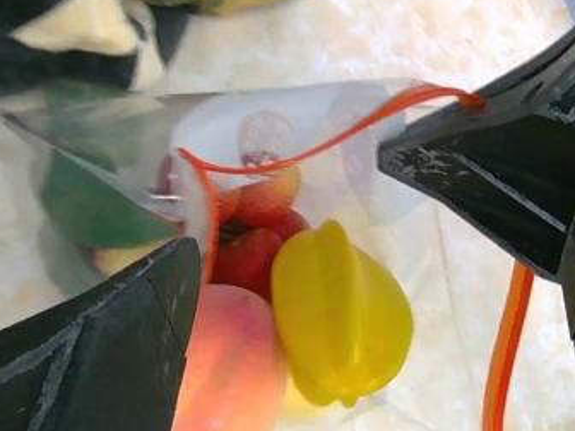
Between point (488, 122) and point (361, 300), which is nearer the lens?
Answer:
Point (488, 122)
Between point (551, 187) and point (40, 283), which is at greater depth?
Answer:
Point (40, 283)
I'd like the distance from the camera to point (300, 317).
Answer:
27.6 cm
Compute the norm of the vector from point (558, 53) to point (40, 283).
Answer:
31.8 cm
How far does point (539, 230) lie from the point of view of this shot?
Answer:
20.6 cm
